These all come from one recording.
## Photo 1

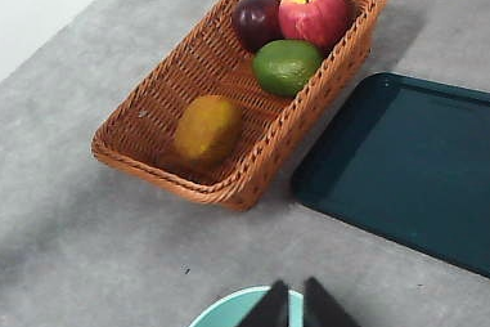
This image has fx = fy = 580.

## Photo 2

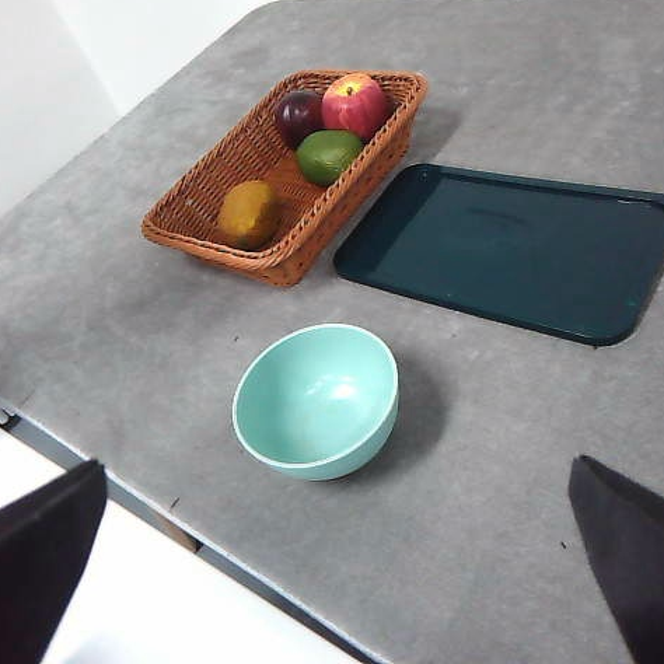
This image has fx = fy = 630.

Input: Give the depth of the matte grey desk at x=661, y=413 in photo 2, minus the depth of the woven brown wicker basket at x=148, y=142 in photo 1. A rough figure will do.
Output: -18 centimetres
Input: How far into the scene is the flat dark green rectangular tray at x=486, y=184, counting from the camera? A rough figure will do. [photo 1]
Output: 45 centimetres
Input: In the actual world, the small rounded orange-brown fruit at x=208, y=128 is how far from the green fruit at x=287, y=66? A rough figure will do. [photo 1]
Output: 9 centimetres
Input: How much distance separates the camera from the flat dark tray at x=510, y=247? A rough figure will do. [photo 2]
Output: 54 centimetres
